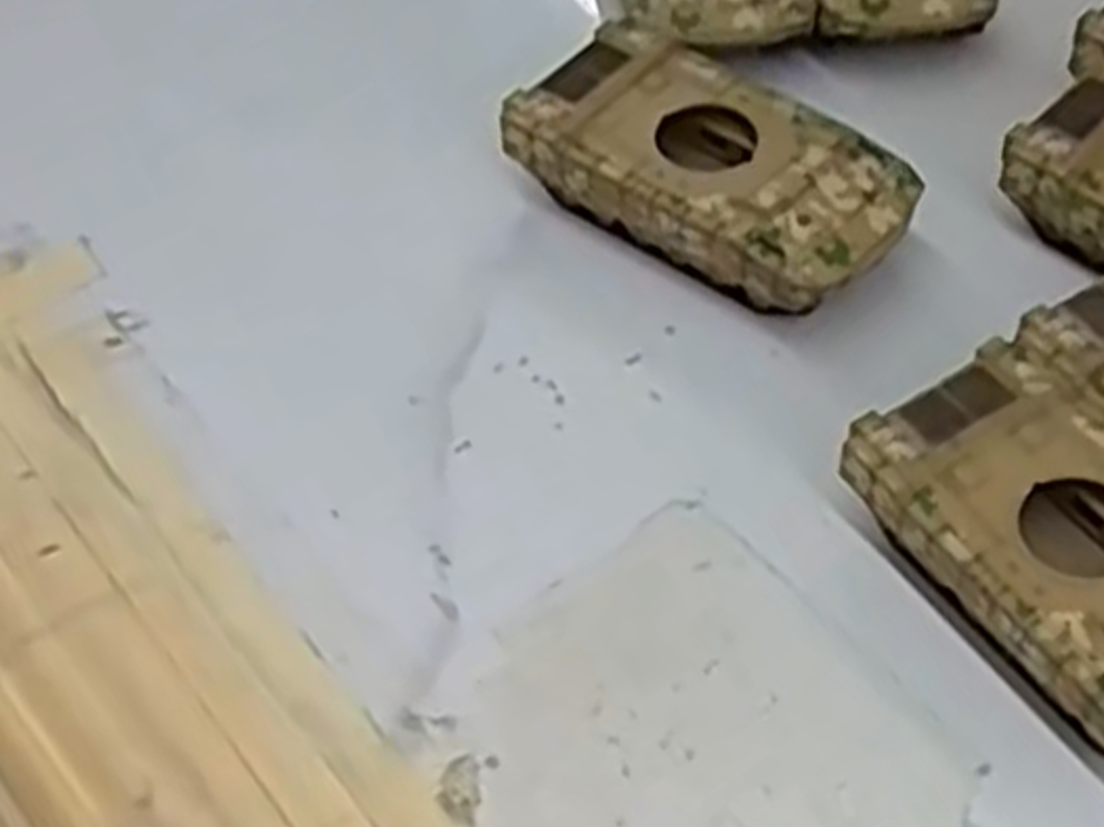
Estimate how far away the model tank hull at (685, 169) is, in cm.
36.8
